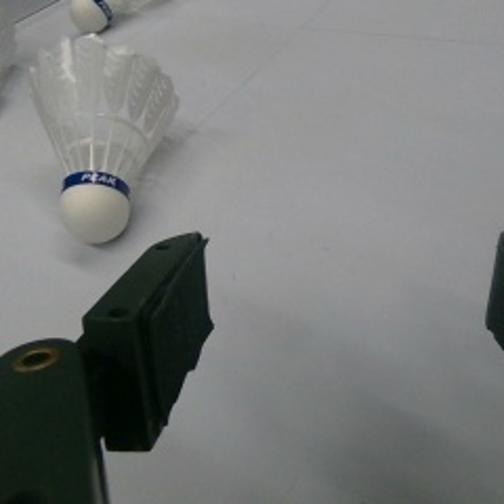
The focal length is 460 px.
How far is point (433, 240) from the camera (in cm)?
16.6
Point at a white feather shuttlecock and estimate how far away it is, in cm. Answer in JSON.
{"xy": [103, 97], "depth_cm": 18.2}
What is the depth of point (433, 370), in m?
0.133
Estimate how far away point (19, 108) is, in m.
0.273
